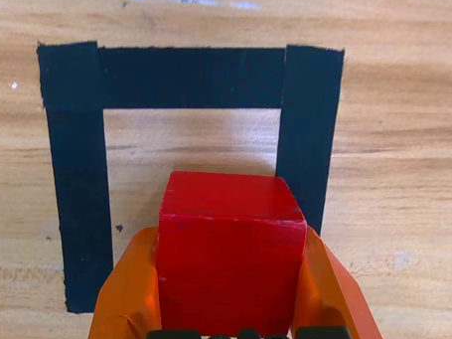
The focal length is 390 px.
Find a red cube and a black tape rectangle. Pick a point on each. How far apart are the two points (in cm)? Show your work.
Red cube: at (232, 229), depth ≈ 10.4 cm
Black tape rectangle: at (162, 79), depth ≈ 13.3 cm
Gap in the image plane ≈ 5.5 cm
Depth gap = 13.3 - 10.4 = 2.9 cm
Distance = √(gap in the image plane² + depth gap²) = √(5.5² + 2.9²) = 6.2 cm
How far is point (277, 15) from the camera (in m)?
0.127
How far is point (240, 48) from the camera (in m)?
0.130
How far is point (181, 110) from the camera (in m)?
0.137
